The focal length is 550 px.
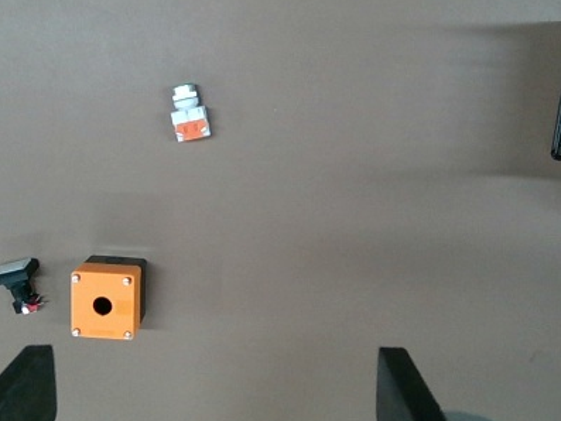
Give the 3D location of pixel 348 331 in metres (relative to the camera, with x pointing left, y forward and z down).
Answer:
(-0.082, 0.692, 0.148)

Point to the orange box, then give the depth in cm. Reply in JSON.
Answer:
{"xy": [106, 300], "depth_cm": 62.1}

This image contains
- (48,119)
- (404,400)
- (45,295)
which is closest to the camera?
(404,400)

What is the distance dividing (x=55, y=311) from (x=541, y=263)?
1.961ft

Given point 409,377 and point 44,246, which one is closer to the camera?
point 409,377

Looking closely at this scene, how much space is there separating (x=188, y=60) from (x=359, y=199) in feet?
0.849

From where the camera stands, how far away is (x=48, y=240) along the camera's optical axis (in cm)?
65.9

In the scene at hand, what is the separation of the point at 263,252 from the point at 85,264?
208 mm

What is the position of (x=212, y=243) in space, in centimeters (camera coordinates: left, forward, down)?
(8.3, 66.4, 3.9)

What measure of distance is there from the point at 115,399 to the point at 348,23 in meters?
0.546

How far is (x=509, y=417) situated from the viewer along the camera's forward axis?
72.2cm

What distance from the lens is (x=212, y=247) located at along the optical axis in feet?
2.184

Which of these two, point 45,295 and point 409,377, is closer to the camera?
point 409,377

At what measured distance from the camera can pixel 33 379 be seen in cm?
13.7

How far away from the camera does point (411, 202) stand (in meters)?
0.659

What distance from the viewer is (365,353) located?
69.9cm

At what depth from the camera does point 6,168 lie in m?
0.638

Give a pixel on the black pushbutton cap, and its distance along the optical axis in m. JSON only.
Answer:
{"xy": [13, 277], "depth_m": 0.641}

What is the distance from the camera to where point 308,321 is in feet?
2.259
